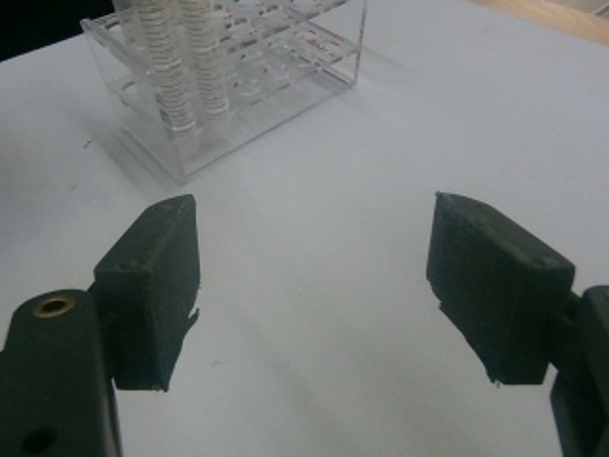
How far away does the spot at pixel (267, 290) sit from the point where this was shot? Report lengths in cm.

Roughly 20.3 cm.

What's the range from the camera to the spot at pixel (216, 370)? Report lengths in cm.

Maybe 17.8 cm.

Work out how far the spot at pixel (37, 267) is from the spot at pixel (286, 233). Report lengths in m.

About 0.133 m, straight-line.

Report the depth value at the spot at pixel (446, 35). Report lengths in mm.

Around 359 mm.

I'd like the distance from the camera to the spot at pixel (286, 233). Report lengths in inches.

The depth is 8.9 in.

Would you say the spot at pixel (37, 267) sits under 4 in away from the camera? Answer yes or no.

no

